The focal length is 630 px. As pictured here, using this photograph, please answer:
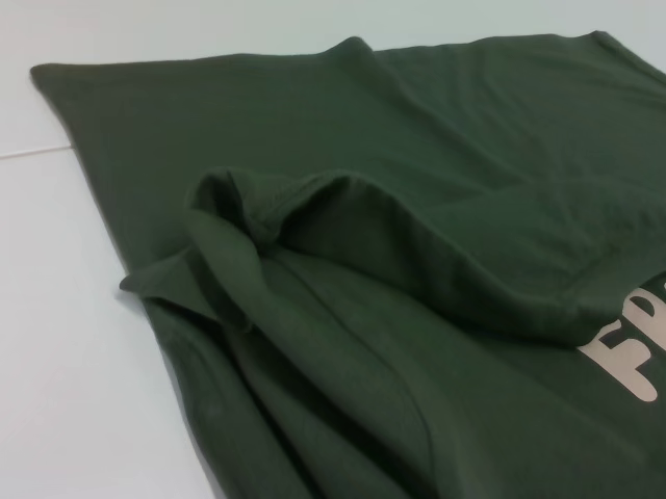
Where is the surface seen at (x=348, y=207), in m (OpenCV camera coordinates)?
(0.010, -0.020, 0.273)

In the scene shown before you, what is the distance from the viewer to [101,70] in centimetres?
40.3

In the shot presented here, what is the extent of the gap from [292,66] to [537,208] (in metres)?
0.20

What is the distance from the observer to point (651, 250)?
0.37 m

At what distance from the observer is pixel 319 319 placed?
265 mm

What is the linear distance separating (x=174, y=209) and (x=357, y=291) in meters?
0.10

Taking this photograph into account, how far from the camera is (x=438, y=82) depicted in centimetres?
48.5

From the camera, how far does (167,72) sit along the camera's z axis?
0.42 meters

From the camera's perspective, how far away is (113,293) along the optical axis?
26.8 centimetres

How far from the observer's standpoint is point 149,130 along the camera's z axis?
361 millimetres

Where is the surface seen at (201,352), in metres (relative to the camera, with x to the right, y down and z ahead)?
(-0.048, 0.038, 0.245)

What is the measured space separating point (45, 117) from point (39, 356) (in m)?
0.17

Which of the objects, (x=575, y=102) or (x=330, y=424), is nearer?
(x=330, y=424)

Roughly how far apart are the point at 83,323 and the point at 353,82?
276 mm

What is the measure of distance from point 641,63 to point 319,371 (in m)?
0.51

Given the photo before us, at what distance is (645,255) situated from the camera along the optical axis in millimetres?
360

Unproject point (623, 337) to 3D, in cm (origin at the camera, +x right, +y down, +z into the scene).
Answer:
(14.0, 3.9, 30.1)

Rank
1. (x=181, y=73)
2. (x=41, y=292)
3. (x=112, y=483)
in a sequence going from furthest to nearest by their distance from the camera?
1. (x=181, y=73)
2. (x=41, y=292)
3. (x=112, y=483)

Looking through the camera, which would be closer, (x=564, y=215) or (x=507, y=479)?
(x=507, y=479)

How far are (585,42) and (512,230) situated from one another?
0.36 metres

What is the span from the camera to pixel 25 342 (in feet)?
0.79

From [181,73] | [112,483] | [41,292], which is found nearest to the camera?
[112,483]

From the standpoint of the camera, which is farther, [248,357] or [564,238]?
[564,238]
